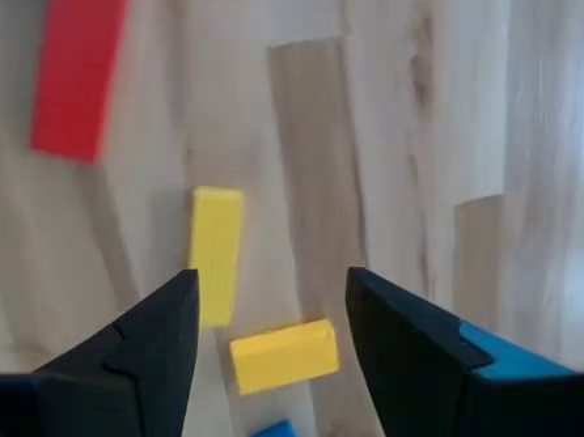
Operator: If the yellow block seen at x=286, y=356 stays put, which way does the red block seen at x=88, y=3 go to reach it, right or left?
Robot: right
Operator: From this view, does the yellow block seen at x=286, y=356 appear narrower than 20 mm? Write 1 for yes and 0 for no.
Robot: 0
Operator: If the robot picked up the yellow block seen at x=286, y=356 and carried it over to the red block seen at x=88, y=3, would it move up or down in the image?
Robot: up
